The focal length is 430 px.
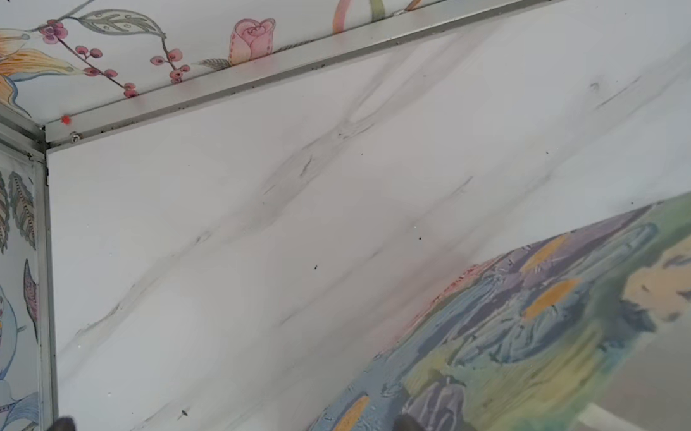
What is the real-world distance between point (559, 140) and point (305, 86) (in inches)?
8.34

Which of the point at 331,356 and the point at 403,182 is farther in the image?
the point at 403,182

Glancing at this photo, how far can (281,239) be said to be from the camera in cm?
37.8

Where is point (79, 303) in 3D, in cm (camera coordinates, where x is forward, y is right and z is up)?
(36.4, -25.4, -8.0)

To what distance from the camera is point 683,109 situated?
400mm

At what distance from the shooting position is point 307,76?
409mm

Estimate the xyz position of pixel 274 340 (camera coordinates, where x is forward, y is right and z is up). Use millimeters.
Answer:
(362, -61, -99)

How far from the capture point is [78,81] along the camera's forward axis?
377 millimetres

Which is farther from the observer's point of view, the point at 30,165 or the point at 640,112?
the point at 30,165

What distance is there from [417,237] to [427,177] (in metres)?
0.05

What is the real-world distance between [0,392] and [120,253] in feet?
0.56

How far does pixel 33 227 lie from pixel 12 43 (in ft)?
0.69

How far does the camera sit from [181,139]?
1.300 feet

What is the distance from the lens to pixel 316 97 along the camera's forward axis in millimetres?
404

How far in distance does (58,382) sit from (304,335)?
236 millimetres

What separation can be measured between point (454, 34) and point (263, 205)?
22.4 cm

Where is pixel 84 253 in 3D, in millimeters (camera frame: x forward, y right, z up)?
(374, -255, -36)

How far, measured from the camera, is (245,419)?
1.146ft

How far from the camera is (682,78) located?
0.41 metres

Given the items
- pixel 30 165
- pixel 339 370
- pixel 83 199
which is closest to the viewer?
pixel 339 370

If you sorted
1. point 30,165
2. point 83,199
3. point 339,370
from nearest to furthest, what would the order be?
point 339,370 < point 83,199 < point 30,165

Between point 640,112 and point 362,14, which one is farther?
point 362,14

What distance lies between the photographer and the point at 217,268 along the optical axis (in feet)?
1.22
